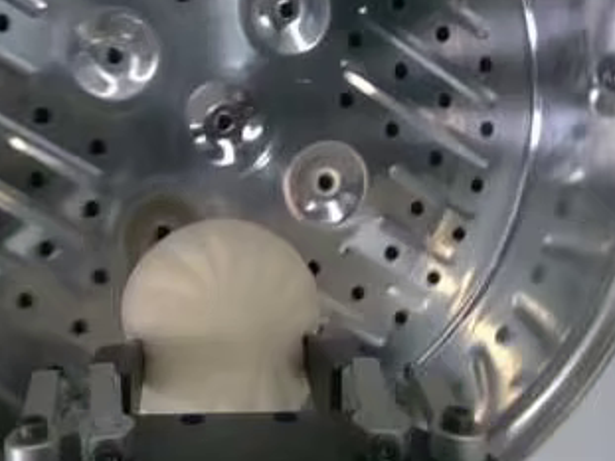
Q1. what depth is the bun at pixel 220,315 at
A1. about 233 millimeters

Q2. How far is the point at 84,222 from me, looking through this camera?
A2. about 251 millimeters

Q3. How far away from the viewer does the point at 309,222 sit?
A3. about 284 millimeters

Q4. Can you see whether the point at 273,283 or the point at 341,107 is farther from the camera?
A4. the point at 341,107

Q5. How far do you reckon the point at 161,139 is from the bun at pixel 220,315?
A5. about 75 millimeters

